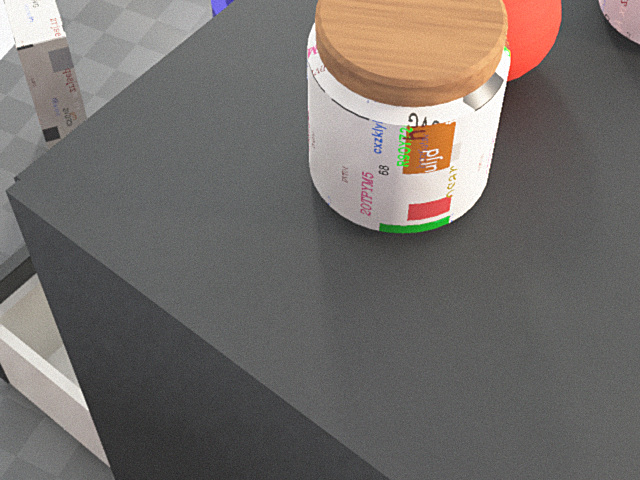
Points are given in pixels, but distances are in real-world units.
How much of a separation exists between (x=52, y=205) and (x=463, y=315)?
0.632ft

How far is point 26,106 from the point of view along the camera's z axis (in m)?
1.06

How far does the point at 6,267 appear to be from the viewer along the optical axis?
80.8 cm

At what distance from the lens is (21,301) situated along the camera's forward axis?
820mm

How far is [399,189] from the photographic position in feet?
1.54

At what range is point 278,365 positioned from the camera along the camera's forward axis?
0.46 metres

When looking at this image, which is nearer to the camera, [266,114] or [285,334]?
[285,334]

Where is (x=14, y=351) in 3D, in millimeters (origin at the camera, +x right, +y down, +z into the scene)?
(-218, 79, 797)

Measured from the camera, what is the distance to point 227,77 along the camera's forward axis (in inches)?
21.94

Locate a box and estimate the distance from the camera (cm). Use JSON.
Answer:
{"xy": [47, 66], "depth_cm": 86.9}

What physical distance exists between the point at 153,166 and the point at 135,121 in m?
0.03

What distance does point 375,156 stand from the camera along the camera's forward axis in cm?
45.5

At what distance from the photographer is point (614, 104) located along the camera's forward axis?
0.55 m

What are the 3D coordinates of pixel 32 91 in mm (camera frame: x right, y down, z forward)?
(-227, -117, 884)

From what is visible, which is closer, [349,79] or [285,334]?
[349,79]

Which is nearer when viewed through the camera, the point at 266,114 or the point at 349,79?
the point at 349,79

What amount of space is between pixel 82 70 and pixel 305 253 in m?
0.66
